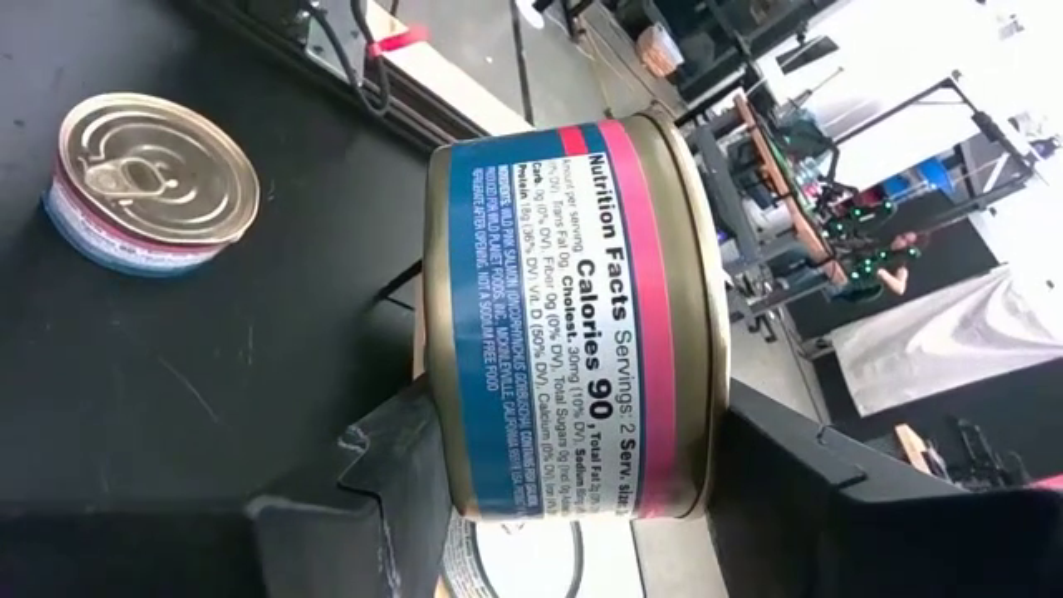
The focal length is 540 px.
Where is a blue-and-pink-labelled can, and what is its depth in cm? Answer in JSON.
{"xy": [577, 299], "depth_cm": 8.0}
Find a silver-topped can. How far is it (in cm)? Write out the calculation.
Location: (153, 193)
Opposite edges: (134, 272), (174, 103)
Size in pixels = √((174 − 134)² + (272 − 103)²) = 174 px
Real size ≈ 8.9 cm
Distance from the camera = focal length × real size ÷ size in pixels = 540 × 8.9 ÷ 174 = 27.6 cm
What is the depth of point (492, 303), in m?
0.080
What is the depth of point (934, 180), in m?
3.638
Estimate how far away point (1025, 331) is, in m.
3.463
